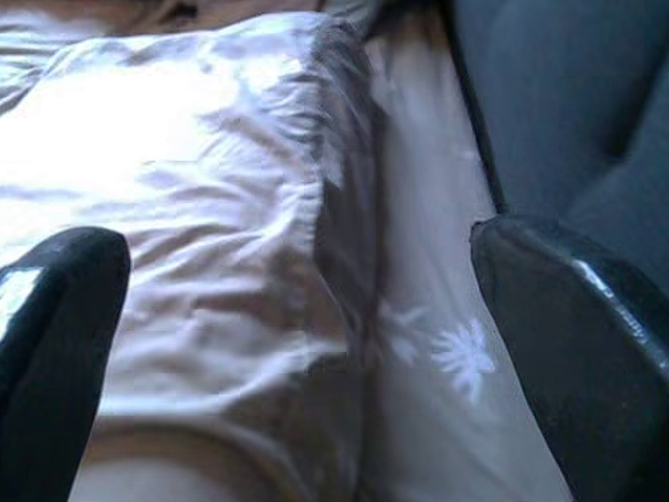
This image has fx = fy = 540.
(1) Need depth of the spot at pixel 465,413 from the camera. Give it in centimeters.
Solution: 39.9 centimeters
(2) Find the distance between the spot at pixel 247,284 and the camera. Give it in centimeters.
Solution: 30.7 centimeters
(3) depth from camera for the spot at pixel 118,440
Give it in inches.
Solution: 9.7 inches
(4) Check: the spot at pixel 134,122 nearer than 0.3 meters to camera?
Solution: no
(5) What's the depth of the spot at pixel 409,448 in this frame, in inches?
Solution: 14.9 inches
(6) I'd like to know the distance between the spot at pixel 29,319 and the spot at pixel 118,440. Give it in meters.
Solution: 0.210 meters
